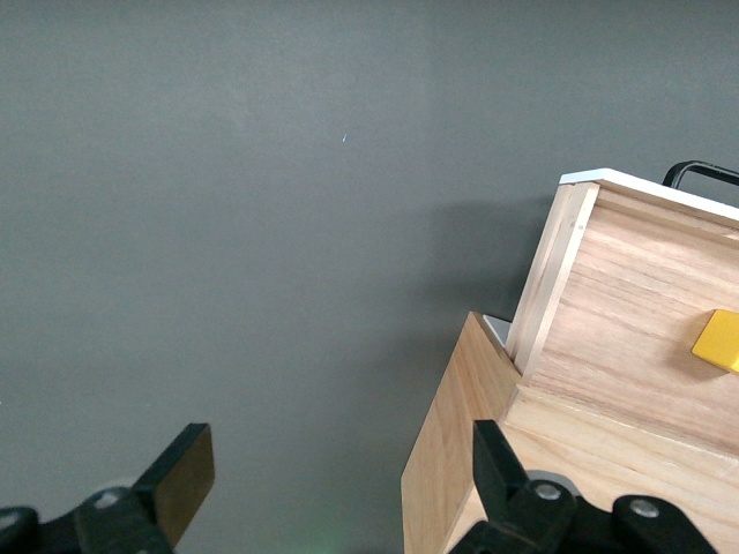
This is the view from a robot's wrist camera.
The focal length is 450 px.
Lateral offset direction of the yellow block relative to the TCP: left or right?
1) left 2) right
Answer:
2
